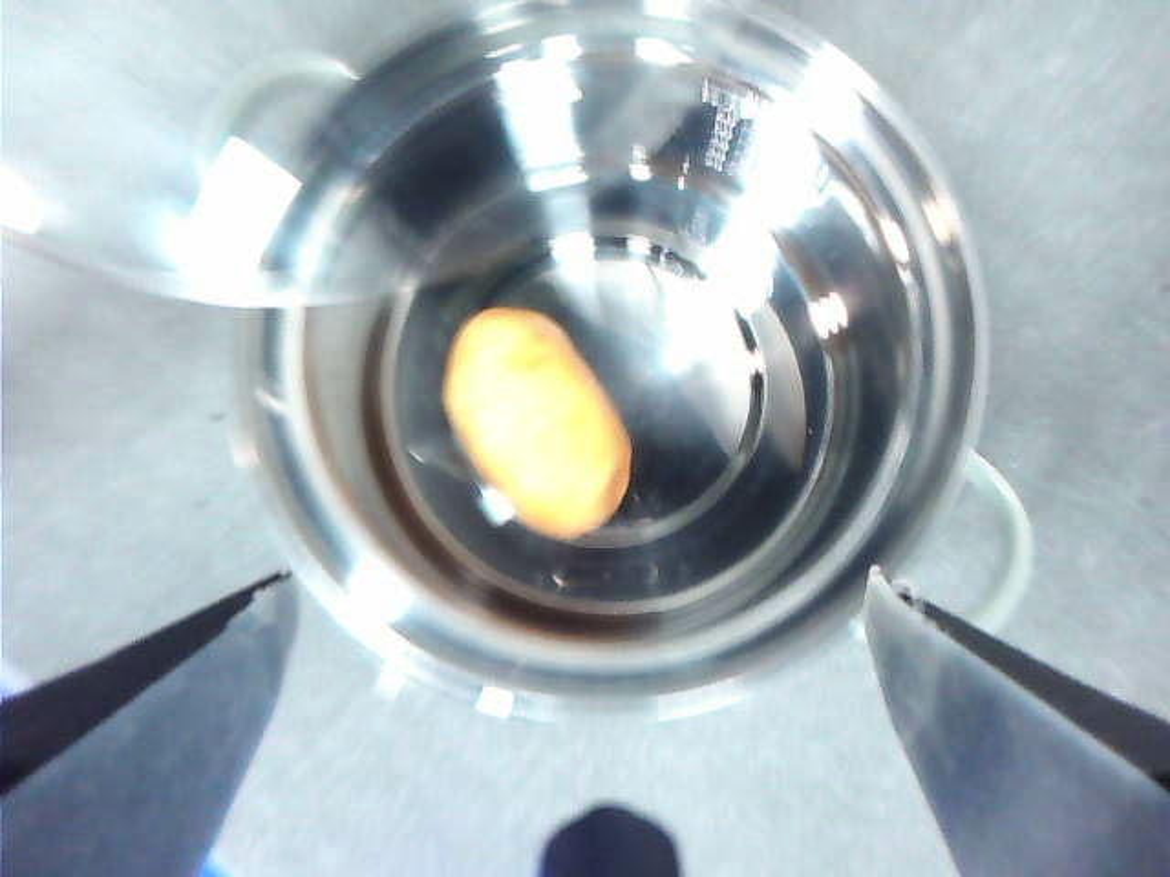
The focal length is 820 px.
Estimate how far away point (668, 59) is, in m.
0.294
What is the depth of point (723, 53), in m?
0.283
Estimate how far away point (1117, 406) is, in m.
0.389
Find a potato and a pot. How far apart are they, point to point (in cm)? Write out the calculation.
Potato: pixel (536, 446), depth ~ 28.1 cm
Pot: pixel (916, 439), depth ~ 26.6 cm
Gap across the image ~ 12.4 cm
Depth gap = 28.1 - 26.6 = 1.5 cm
Distance = sqrt(gap across the image**2 + depth gap**2) = sqrt(12.4**2 + 1.5**2) = 12.5 cm
